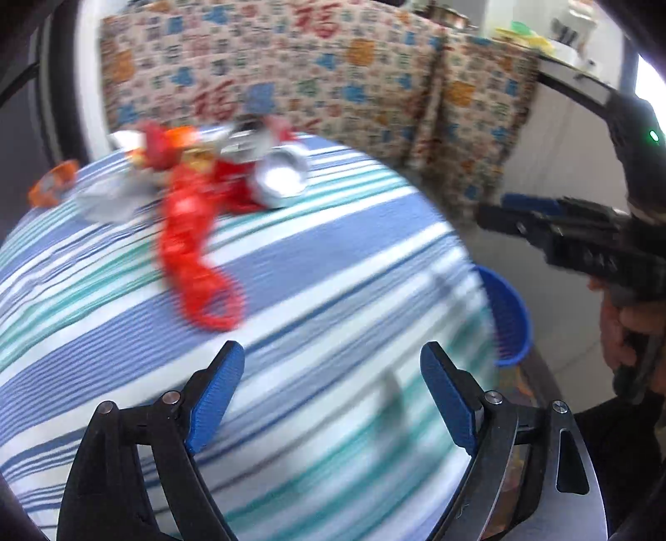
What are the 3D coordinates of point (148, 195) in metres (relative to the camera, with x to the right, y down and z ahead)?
(-0.176, -0.078, 0.197)

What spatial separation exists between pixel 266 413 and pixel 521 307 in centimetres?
53.7

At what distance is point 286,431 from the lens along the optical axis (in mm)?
112

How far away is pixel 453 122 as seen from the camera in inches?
22.25

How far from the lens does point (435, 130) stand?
0.65m

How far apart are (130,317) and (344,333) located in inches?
5.77

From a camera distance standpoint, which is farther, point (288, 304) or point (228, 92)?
point (228, 92)

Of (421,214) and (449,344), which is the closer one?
(449,344)

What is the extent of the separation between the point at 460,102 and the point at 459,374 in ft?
2.42

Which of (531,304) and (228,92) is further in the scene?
(531,304)

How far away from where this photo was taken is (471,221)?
0.67m

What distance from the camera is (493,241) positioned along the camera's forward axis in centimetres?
63.8

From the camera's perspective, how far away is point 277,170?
7.50 inches

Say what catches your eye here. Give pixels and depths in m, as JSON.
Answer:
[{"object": "patterned cloth", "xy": [333, 75], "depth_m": 0.501}, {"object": "blue basket", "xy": [510, 316], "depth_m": 0.460}, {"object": "striped blue-and-white table", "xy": [333, 258], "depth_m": 0.198}, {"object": "red wrapper", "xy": [187, 233], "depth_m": 0.136}, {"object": "silver can", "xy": [281, 179], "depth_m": 0.195}]

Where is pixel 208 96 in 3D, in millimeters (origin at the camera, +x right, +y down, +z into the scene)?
(-278, -411, 438)

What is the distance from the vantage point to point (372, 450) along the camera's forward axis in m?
0.11

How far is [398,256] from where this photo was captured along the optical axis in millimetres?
206

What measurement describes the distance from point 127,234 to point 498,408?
28.3 centimetres
